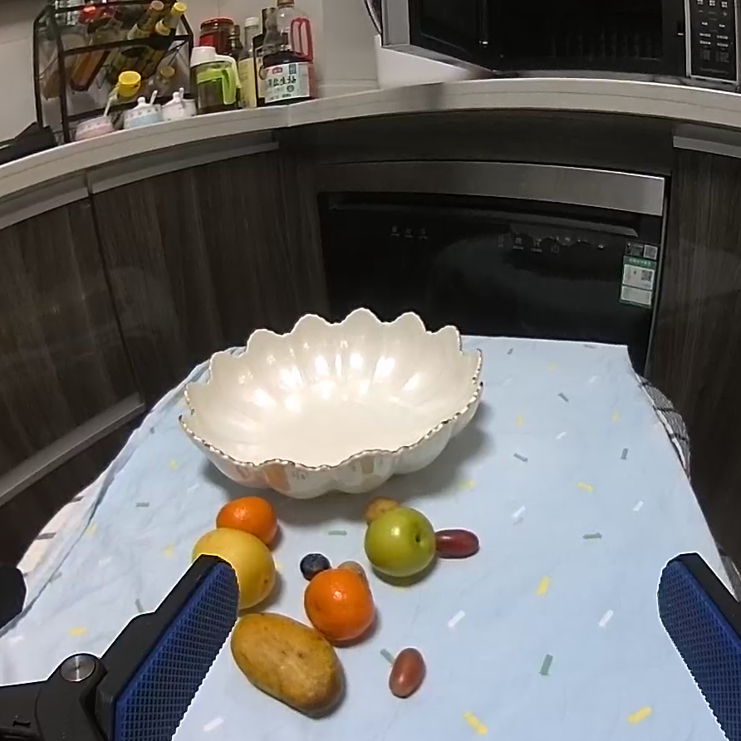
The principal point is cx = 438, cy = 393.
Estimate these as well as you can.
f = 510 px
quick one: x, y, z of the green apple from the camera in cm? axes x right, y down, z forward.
(-2.9, 8.6, 32.0)
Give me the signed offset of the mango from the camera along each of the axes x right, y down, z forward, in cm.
(-8.7, 13.9, 24.7)
